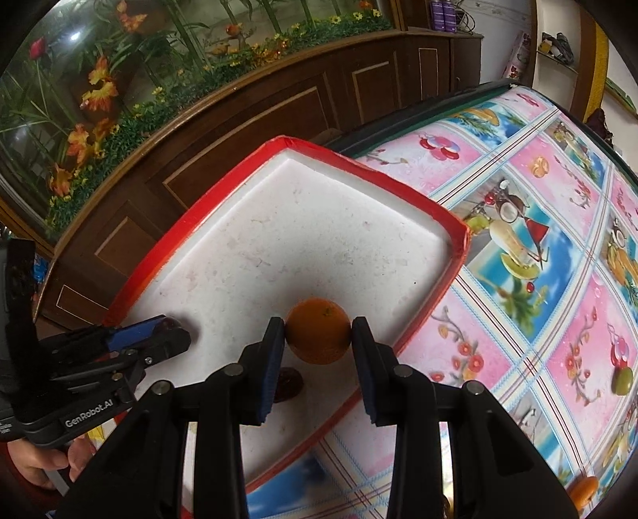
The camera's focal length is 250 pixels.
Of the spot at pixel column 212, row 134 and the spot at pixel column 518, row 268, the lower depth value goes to the spot at pixel column 518, row 268.
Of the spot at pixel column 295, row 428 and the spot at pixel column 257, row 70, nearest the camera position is the spot at pixel column 295, row 428.
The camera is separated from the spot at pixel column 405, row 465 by 4.0 centimeters.
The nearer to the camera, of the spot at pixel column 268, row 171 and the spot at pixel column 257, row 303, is the spot at pixel column 257, row 303.
